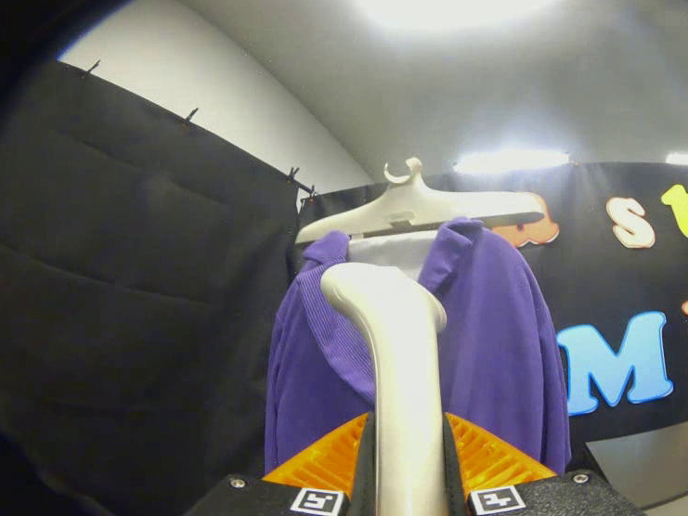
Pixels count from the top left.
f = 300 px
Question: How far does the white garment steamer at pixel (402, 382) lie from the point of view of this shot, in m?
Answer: around 0.110 m

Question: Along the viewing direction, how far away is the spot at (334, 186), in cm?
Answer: around 261.2 cm

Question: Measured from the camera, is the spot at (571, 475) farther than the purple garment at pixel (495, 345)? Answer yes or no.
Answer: no

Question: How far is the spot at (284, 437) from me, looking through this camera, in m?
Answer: around 0.316 m

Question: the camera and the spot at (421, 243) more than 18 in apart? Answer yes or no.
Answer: no

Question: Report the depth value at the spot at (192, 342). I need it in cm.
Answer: around 75.2 cm

